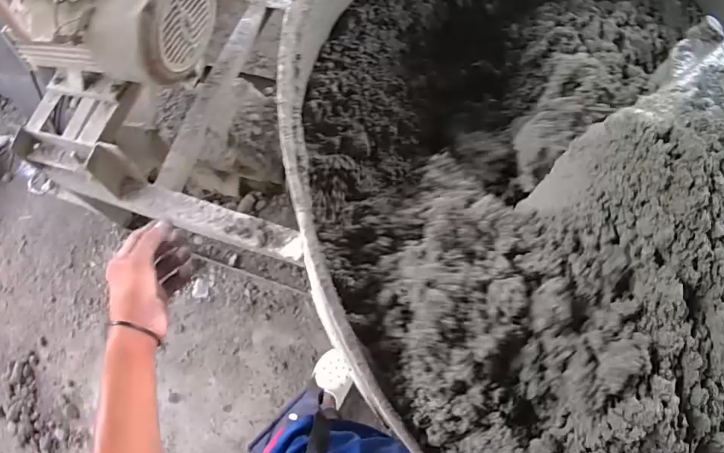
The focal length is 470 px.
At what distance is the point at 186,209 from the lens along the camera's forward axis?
3.240 ft

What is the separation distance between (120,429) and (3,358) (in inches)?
62.85

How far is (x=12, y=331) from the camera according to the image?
143.0 cm

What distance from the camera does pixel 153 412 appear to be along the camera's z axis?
38.7 cm

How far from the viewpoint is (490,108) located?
0.776m

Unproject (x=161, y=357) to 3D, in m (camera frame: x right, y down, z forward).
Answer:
(-0.669, 0.428, 1.427)

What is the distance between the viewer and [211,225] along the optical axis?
0.969 m

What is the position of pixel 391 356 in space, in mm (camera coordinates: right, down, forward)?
(29, 124, 437)

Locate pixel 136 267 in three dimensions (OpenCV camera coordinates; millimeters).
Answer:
(-216, 35, 414)

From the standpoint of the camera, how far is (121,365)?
0.376 m

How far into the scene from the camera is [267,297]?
1.480 m

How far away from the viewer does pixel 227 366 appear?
1411 millimetres

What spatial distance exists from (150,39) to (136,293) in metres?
0.505

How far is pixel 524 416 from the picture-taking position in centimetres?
40.0
